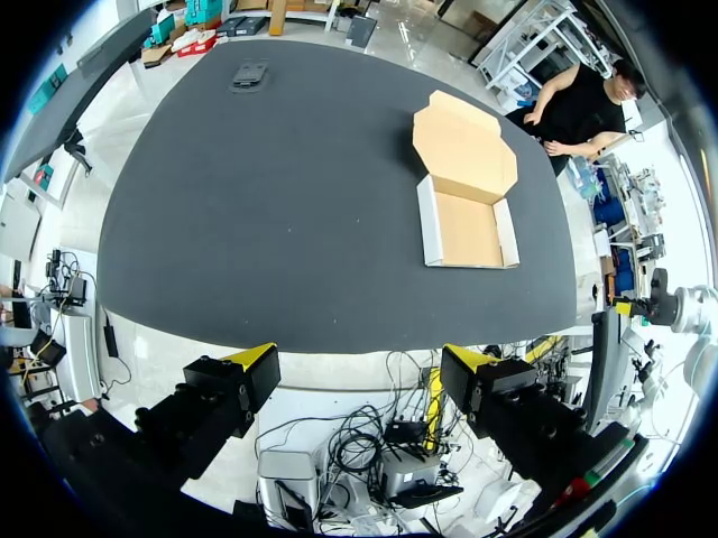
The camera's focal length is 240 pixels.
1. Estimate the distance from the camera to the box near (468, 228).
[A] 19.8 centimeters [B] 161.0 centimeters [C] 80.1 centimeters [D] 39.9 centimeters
D
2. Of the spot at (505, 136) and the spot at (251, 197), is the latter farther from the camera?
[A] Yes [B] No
B
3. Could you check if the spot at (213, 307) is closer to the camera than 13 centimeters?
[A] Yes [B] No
B
